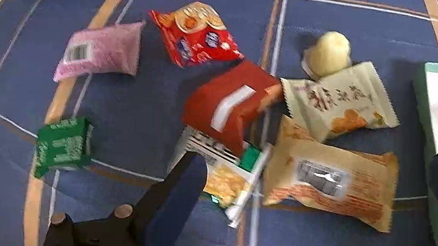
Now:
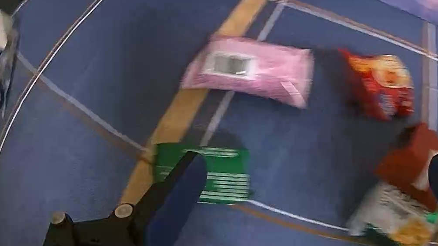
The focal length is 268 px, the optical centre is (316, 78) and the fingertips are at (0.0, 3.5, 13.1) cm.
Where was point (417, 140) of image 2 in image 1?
[218, 79]
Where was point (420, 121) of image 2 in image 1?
[250, 61]
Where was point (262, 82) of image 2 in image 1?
[96, 60]
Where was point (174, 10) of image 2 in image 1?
[59, 21]
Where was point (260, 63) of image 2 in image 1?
[94, 45]
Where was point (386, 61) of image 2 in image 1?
[187, 9]
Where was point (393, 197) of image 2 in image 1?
[199, 142]
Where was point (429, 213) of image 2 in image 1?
[236, 157]
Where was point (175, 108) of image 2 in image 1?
[56, 99]
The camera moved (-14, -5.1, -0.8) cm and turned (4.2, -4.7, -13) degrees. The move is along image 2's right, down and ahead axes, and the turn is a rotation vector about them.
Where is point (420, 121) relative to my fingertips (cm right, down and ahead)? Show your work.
Same point in image 1: (250, 61)
Lens distortion: small
Corrected for the turn = (250, 61) rotated by (-4.2, 4.7, 13) degrees = (276, 69)
Shift in x = 276 − 420 = -144 px
Pixels from centre = 276 − 316 = -40 px
Depth = (focal length × move right − pixels from centre × move ahead) ÷ shift = (268 × (-14) − (-40) × (-0.8)) ÷ (-144) = (-3752 − 32) ÷ (-144) = -3784 ÷ (-144) = 26.3 cm
Right of the camera ≈ 10.9 cm
Down from the camera ≈ 4.6 cm
From the fingertips = (right, down, depth) − fingertips = (10.9, 4.6, 26.3) − (0.0, 3.5, 13.1) = (10.9, 1.1, 13.2) cm
Is that point where the fingertips would close? no
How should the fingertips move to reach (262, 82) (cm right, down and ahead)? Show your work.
Same point in image 1: (96, 60)
Lens distortion: too large to triangulate
Depth ≈ 22.0 cm
Right of the camera = (x − centre x) × depth ÷ focal length = (262 − 316) × 22.0 ÷ 268 = -4.4 cm
Down from the camera = (y − centre y) × depth ÷ focal length = (82 − 78) × 22.0 ÷ 268 = 0.3 cm
From the fingertips = (right, down, depth) − fingertips = (-4.4, 0.3, 22.0) − (0.0, 3.5, 13.1) = (-4.4, -3.2, 8.9) cm
Is that point where the fingertips would close? no
